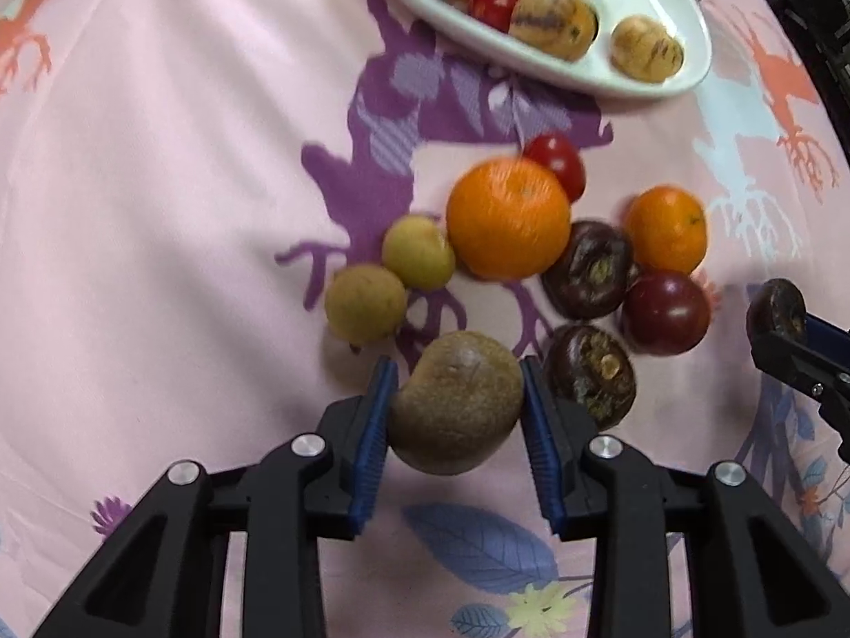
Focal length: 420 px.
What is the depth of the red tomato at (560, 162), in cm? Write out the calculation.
Real size ≈ 3.0 cm
Opposite edges: (535, 138), (585, 186)
Size in the image = sqrt((585 - 535)^2 + (186 - 138)^2) = 69 px
Depth = focal length * real size / size in the image = 420 * 3.0 / 69 = 18.3 cm
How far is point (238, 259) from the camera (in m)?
0.147
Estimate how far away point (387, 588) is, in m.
0.124
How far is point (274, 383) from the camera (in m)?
0.138
